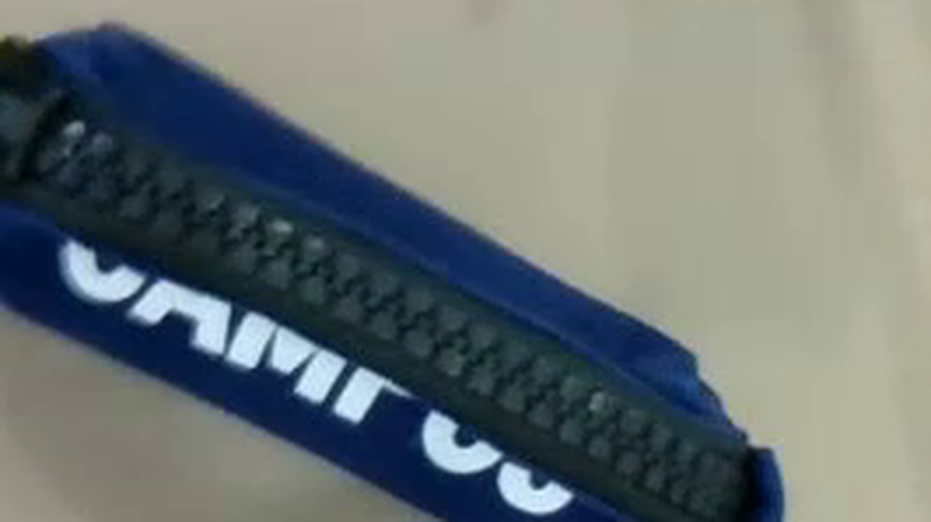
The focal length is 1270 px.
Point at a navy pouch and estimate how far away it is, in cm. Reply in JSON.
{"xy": [141, 208], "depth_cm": 24.7}
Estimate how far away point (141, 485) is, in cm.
34.2
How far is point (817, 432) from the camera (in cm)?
38.5
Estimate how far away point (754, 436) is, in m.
0.381
